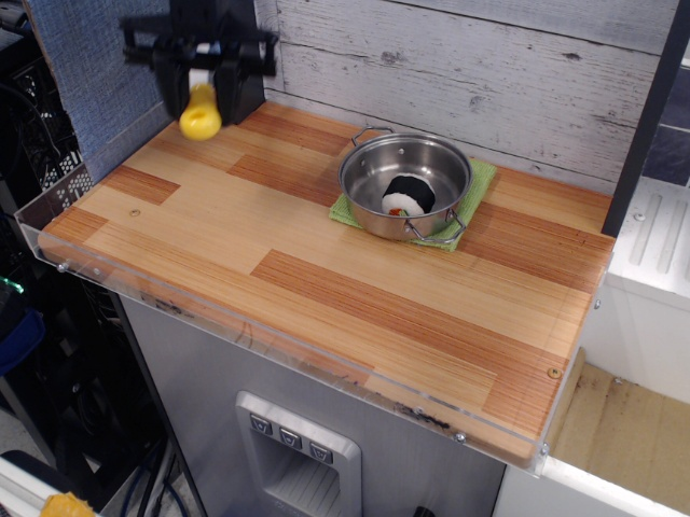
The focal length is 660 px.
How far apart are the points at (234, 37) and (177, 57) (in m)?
0.044
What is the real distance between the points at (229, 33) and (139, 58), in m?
0.065
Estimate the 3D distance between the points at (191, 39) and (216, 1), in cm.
3.0
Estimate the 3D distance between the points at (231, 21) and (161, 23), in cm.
4.5
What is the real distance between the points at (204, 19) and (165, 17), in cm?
4.0
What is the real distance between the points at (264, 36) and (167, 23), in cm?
6.4
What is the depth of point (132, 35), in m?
0.429
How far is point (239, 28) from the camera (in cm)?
43.0
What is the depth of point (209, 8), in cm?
40.3
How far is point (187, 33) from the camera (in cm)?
41.6
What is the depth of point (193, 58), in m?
0.435
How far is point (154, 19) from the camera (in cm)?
43.0
